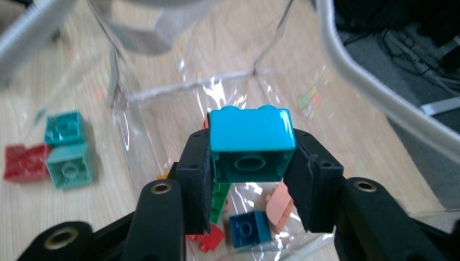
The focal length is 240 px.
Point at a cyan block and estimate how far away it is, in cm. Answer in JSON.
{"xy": [253, 137], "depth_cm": 7.6}
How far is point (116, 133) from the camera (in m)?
0.269
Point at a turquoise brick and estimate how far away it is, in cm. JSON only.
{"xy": [64, 132], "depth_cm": 23.7}
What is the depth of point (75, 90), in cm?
27.9
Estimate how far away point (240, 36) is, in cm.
37.4
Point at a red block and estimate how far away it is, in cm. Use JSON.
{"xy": [24, 160], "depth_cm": 21.7}
